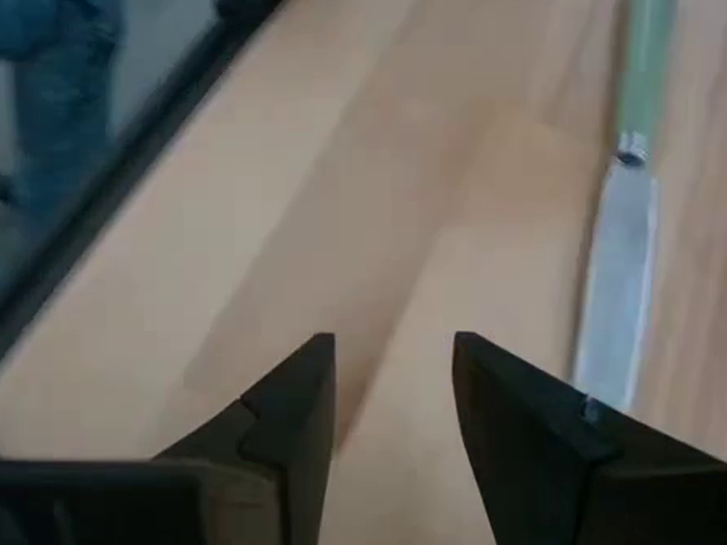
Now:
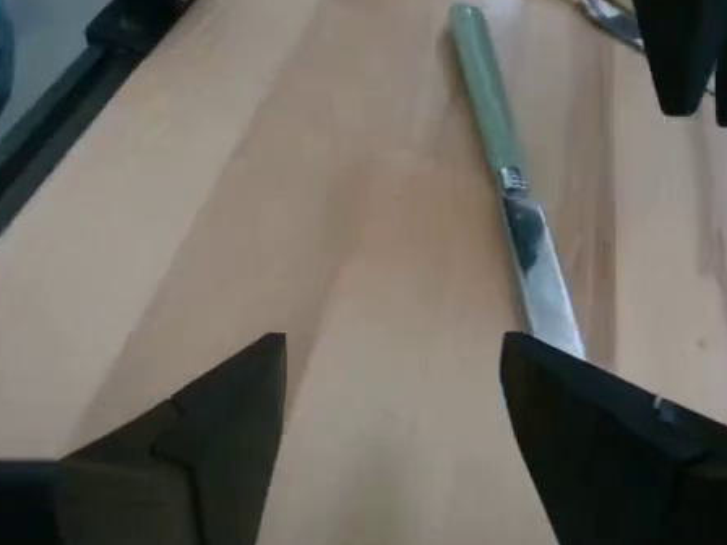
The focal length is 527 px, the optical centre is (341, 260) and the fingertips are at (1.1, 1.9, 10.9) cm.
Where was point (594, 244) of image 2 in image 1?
out of view
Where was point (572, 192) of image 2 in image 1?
[707, 165]
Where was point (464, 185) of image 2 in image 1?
[581, 156]
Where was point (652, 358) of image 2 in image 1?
out of view
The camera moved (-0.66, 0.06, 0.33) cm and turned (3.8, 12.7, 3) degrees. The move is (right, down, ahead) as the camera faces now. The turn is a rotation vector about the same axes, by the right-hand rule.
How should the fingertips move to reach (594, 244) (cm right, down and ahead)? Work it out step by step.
In image 1: out of view, so can't triangulate
Depth by eye ≈ 18.8 cm
Right of the camera = (x - centre x) × depth / focal length = (594 - 341) × 18.8 / 527 = 9.0 cm
Down from the camera = (y - centre y) × depth / focal length = (244 - 260) × 18.8 / 527 = -0.6 cm
From the fingertips = (right, down, depth) - fingertips = (9.0, -0.6, 18.8) - (1.1, 1.9, 10.9) = (7.9, -2.5, 7.9) cm
Is that point where the fingertips would close? no
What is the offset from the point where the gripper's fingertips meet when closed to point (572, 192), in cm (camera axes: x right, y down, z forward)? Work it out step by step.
In image 1: (707, 165)
Lens distortion: small, but the shift is too small to rely on once the turn is undone
Depth by eye ≈ 19.9 cm
Right of the camera = (x - centre x) × depth / focal length = (572 - 341) × 19.9 / 527 = 8.7 cm
Down from the camera = (y - centre y) × depth / focal length = (192 - 260) × 19.9 / 527 = -2.6 cm
From the fingertips = (right, down, depth) - fingertips = (8.7, -2.6, 19.9) - (1.1, 1.9, 10.9) = (7.6, -4.5, 9.0) cm
Is that point where the fingertips would close? no
